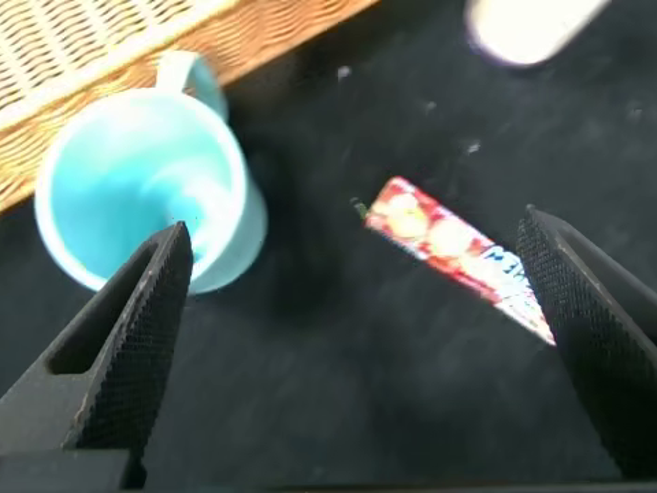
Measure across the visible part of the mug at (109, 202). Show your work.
Physical size ≈ 8.2 cm
Edge pixels: (38, 230), (241, 151)
Size in the image = √((241 - 38)² + (230 - 151)²) = 218 px
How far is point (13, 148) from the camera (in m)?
0.22
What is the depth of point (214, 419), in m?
0.24
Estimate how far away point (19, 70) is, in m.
0.27
